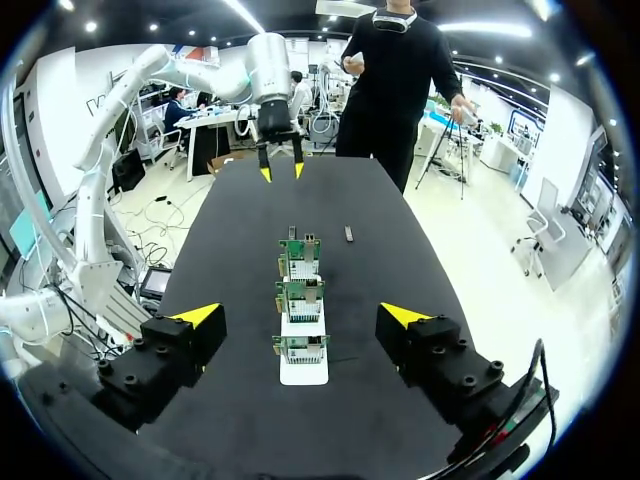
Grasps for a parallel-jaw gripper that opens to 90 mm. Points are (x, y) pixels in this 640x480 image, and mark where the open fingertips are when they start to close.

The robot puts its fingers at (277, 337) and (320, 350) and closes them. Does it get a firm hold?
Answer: No

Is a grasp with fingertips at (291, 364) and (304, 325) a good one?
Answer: Yes

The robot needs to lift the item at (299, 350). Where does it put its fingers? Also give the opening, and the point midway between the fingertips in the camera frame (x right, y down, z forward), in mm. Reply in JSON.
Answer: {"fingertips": [[279, 326], [279, 360]], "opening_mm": 48, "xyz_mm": [-38, 142, 247]}

